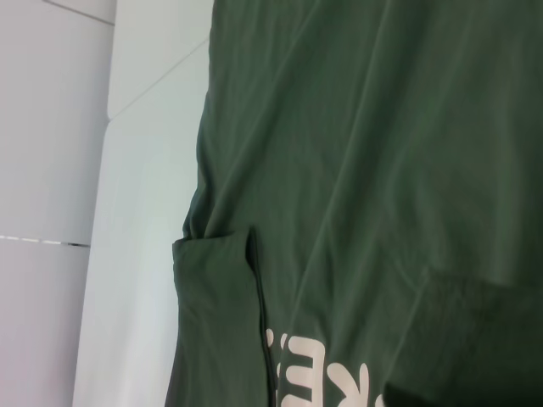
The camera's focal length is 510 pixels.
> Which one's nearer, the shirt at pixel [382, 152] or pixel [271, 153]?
The shirt at pixel [382, 152].
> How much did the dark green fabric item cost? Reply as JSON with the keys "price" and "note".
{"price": null, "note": "The photo doesn't show what the fabric item cost."}
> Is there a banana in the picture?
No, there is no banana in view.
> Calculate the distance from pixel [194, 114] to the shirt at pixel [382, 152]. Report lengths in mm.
312 mm.
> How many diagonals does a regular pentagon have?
A regular pentagon has five diagonals.
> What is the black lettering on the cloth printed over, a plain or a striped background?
The lettering is pale rather than black, and it is on plain dark green cloth.
